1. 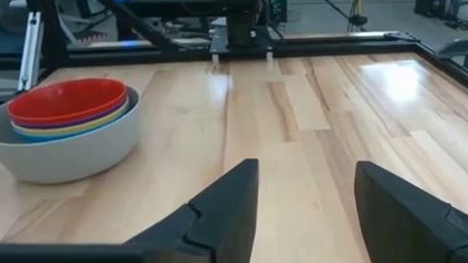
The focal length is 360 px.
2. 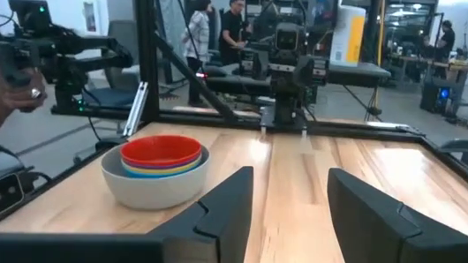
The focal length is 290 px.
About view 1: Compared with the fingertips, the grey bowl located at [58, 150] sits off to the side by 9.2 inches left.
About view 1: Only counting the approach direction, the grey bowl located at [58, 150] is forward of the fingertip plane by 9.1 inches.
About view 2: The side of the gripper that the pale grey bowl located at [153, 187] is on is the left.
